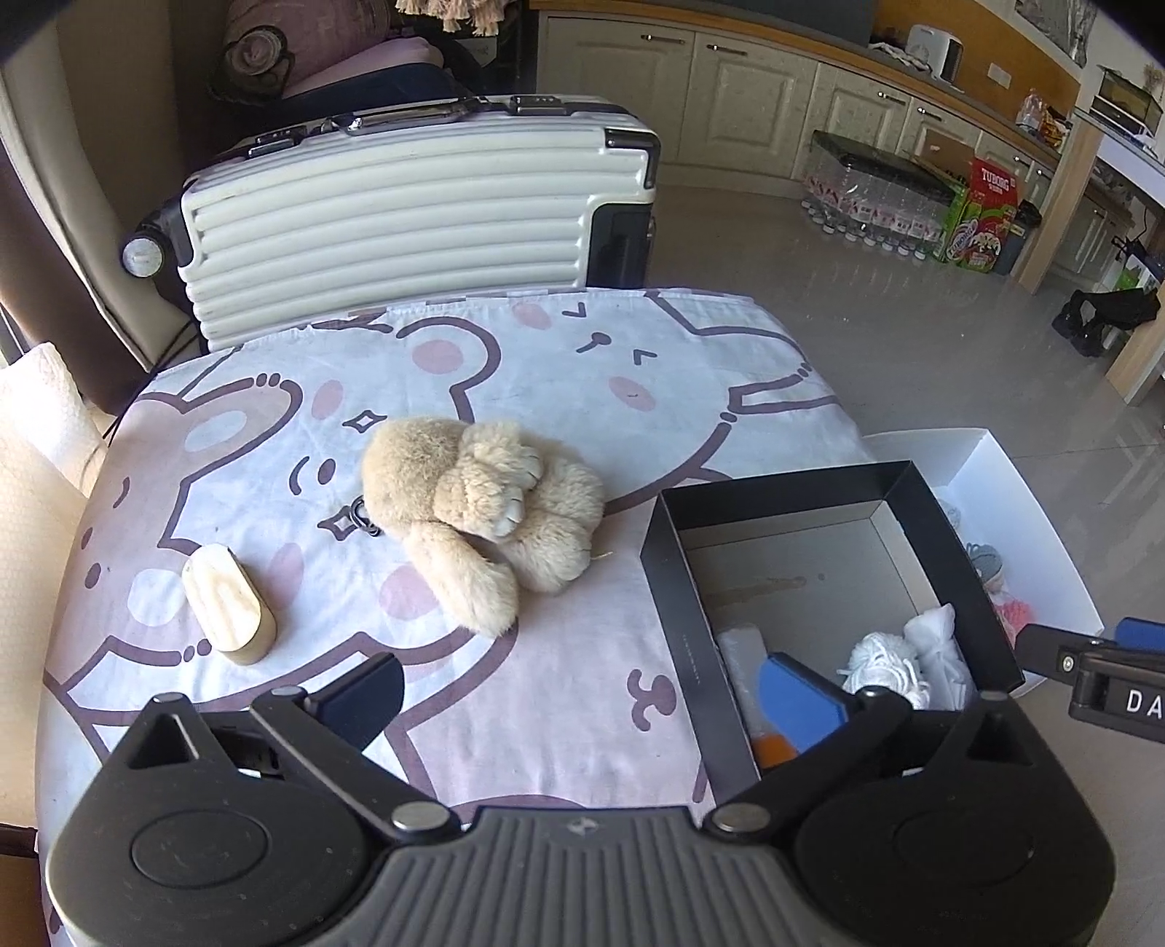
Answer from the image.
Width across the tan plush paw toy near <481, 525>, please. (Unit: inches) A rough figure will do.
~5 in
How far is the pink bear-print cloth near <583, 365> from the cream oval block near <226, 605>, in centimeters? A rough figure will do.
~34 cm
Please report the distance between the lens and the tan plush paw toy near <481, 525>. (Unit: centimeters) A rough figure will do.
~29 cm
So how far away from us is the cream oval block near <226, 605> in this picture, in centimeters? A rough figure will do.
~29 cm
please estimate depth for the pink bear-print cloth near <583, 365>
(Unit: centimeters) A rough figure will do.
~46 cm
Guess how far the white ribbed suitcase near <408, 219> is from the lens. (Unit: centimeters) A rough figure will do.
~42 cm
